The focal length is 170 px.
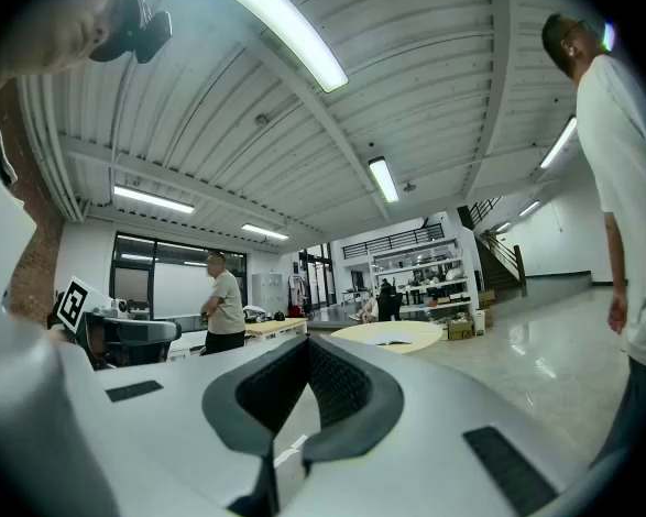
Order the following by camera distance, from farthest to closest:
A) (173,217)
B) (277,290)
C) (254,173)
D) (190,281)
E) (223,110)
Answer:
(277,290) → (190,281) → (173,217) → (254,173) → (223,110)

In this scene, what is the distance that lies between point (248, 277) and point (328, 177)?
3718mm

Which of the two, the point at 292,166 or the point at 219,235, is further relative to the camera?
the point at 219,235

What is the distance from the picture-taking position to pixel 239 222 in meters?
3.416

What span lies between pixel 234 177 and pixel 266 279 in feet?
10.026

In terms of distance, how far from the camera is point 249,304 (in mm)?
4548

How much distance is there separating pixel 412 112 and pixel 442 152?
1.001 metres

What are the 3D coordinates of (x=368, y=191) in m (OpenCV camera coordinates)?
(0.837, -1.214, 2.873)

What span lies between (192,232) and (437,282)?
549.7 centimetres

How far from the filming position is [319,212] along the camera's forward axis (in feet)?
11.362

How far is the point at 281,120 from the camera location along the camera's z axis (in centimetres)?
133.3

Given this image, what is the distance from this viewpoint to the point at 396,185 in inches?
106.93

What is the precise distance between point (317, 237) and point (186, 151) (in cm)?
370.4

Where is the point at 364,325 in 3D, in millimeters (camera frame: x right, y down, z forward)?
(478, 754, 1797)

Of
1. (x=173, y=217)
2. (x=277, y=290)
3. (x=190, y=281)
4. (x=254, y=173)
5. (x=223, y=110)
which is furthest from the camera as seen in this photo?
(x=277, y=290)

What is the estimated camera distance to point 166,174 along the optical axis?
1.462 meters

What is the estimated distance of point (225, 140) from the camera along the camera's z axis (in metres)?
1.395

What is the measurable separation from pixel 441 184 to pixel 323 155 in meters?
2.472

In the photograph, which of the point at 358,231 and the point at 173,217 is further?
the point at 358,231

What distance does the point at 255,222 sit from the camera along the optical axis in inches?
140.34

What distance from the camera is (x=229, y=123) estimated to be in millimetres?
1223

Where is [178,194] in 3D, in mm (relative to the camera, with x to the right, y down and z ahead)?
(-2305, -1035, 2007)
